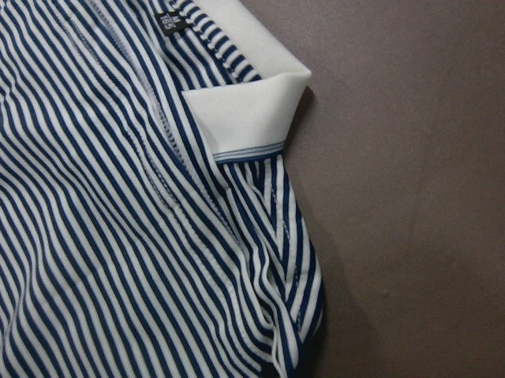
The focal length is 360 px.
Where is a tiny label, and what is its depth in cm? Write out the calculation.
Position in the image: (170, 23)
Opposite edges: (159, 26), (180, 17)
Size in pixels = √((180 - 159)² + (26 - 17)²) = 23 px
Actual size ≈ 1.2 cm
Distance = focal length × actual size / size in pixels = 360 × 1.2 / 23 = 18.8 cm
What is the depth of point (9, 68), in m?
0.212
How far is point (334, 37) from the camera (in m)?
0.185
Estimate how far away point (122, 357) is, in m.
0.170
